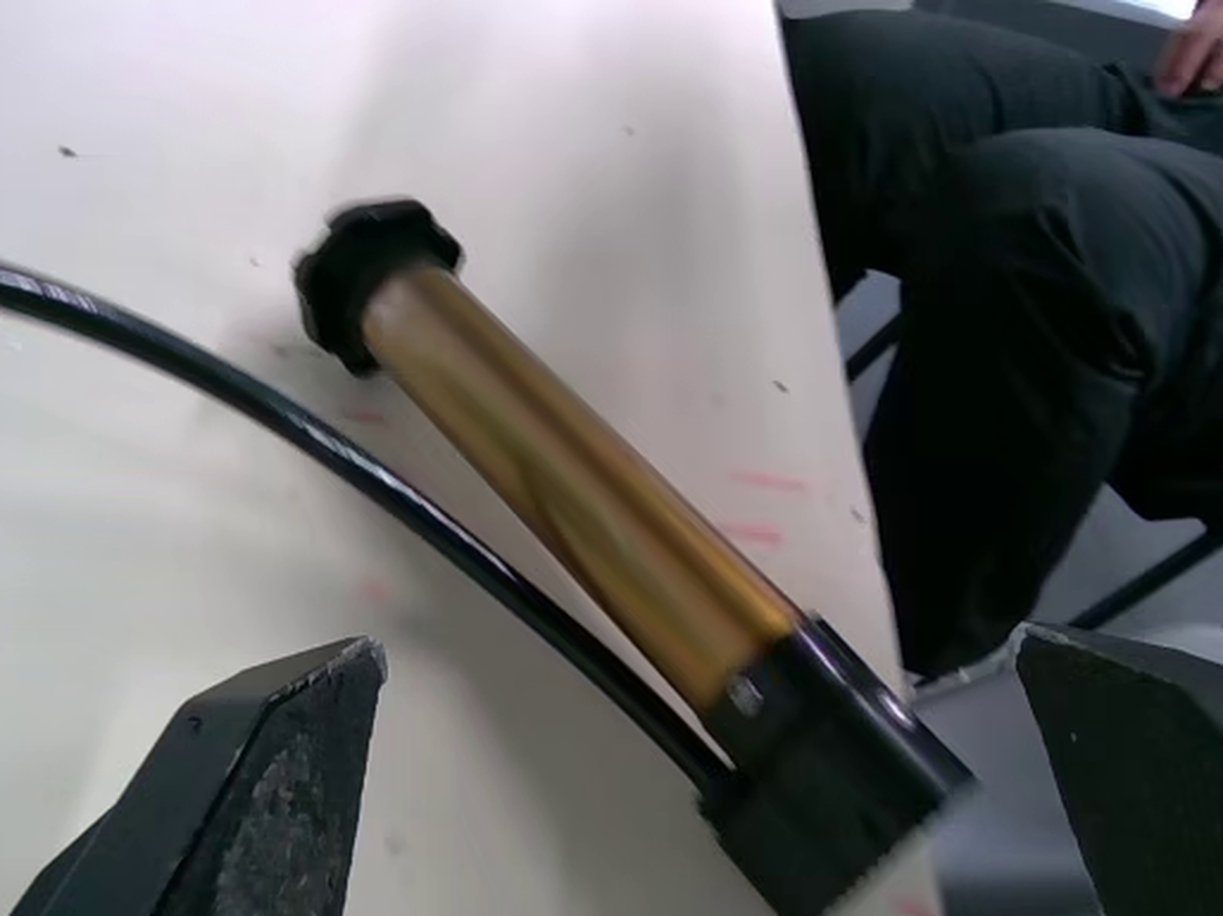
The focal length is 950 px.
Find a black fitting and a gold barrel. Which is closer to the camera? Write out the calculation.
Black fitting: at (377, 239), depth ≈ 21.3 cm
Gold barrel: at (636, 546), depth ≈ 17.8 cm
Compare the depths: 17.8 < 21.3
Closer: gold barrel
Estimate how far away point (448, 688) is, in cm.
18.4
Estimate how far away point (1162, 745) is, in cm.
7.8
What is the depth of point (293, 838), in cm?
7.5
